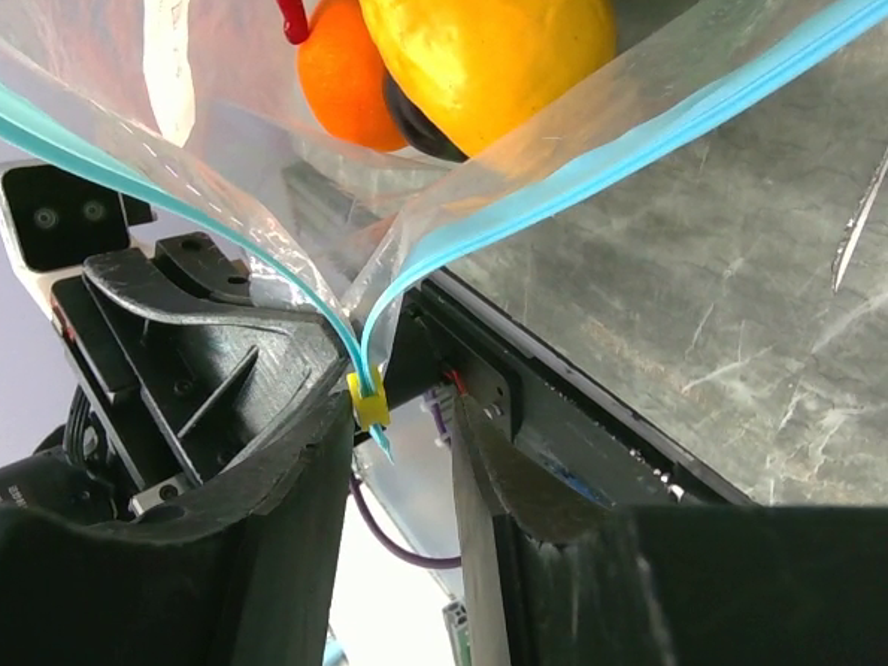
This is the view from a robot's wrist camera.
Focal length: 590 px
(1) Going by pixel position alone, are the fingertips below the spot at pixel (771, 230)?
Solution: yes
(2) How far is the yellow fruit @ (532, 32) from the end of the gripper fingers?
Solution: 9.7 cm
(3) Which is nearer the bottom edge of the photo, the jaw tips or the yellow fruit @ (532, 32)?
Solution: the jaw tips
